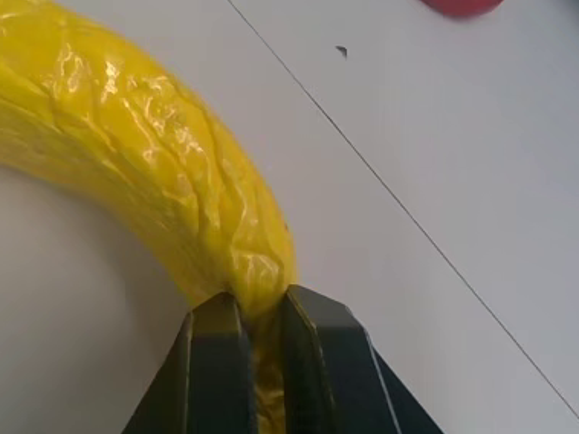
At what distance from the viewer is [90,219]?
0.116m

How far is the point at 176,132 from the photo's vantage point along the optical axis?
9.0 cm

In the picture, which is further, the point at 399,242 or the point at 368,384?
the point at 399,242

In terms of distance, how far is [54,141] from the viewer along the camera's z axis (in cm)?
8.8

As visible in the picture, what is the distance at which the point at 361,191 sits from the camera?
167mm

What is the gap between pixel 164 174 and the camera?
0.088 meters

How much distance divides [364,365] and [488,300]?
0.116m

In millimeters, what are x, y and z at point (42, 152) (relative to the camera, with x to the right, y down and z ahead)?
(-39, -10, 91)

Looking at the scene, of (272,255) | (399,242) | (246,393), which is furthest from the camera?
(399,242)

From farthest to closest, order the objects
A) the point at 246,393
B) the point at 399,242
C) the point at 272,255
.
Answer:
the point at 399,242 > the point at 272,255 > the point at 246,393

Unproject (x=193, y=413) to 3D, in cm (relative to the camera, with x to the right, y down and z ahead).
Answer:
(-1.0, 2.1, 6.3)

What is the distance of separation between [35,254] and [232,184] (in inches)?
1.75

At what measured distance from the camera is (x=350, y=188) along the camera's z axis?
0.165m

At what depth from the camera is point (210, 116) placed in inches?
3.70

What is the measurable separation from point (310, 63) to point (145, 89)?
97mm

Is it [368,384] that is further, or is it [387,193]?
[387,193]

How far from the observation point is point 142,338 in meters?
0.114

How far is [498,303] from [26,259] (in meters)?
0.133

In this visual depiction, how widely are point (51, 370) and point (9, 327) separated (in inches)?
0.42

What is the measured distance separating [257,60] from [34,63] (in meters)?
0.092

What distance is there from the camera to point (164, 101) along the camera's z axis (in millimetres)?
90

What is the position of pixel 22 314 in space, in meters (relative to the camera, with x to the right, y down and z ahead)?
(-0.049, 0.018, 0.105)
